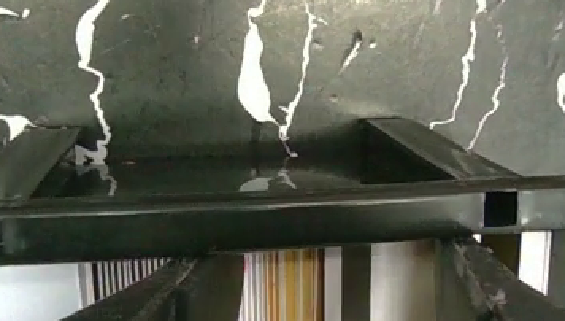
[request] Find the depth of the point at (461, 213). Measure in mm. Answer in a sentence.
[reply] The distance from the camera to the point at (461, 213) is 129 mm.
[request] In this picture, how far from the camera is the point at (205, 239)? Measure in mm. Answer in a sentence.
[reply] The z-distance from the camera to the point at (205, 239) is 125 mm.
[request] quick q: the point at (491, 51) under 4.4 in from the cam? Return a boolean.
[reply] false
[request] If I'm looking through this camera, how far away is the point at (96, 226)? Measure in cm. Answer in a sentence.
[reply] The point at (96, 226) lies at roughly 12.2 cm from the camera.
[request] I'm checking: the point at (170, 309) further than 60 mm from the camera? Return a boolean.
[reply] true
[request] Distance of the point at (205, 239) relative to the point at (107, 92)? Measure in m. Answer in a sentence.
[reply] Measured point to point, the point at (107, 92) and the point at (205, 239) are 0.077 m apart.
